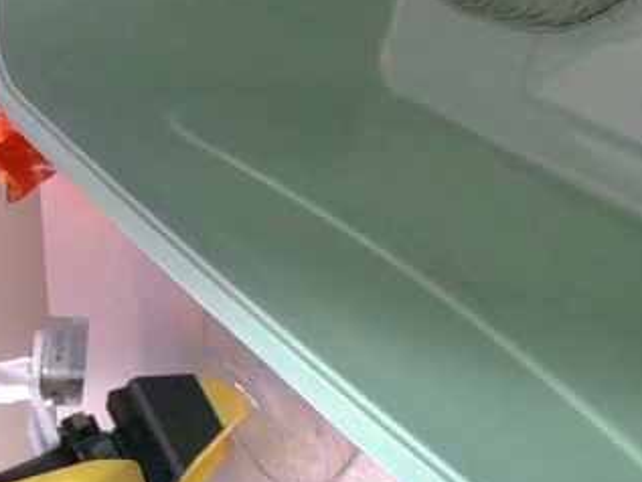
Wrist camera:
> What distance separates pixel [276, 383] from the camera?
Around 497mm
> Give the depth of the bin at pixel [391, 136] relative to the camera.
Around 342mm
> Please tell me the depth of pixel [626, 353] as seen from the camera.
Around 210mm
> Pixel [395, 213] — depth?
Around 269mm
> Is it more than 200mm from the camera to pixel [63, 98]?
Yes
> Roughly how far is the bin at pixel [391, 136] from pixel [349, 369] in the actual scene?
Around 175mm
